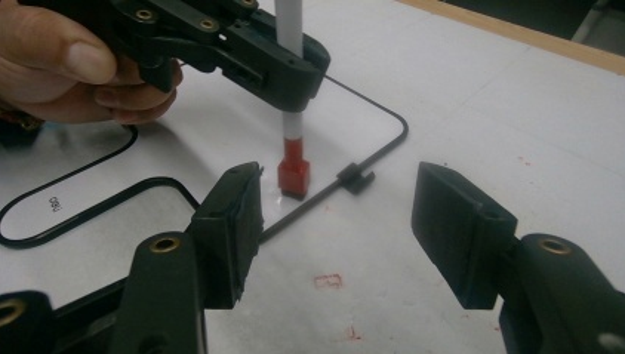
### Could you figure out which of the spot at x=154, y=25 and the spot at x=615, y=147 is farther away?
spot at x=615, y=147

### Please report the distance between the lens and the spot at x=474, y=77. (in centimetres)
29.9

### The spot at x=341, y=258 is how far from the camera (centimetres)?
17.2

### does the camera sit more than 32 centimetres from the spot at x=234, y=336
no

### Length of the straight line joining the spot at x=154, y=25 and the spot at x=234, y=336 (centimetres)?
13.3

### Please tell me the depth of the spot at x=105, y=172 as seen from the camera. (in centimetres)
20.9

